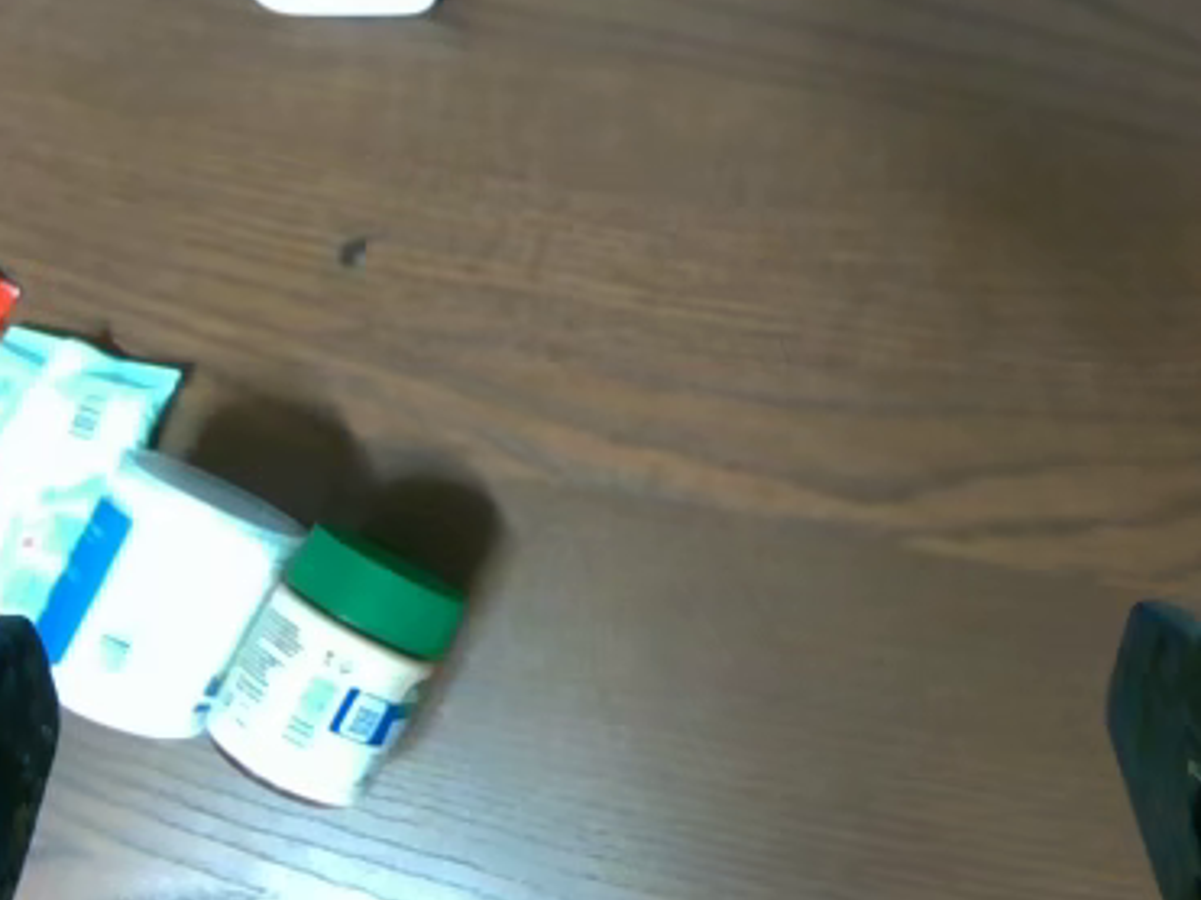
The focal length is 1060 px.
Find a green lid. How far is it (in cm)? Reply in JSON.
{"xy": [373, 594], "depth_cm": 37.5}
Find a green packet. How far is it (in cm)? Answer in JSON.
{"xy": [72, 403], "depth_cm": 44.3}
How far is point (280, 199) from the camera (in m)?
0.481
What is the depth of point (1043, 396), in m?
0.430
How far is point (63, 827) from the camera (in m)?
0.423
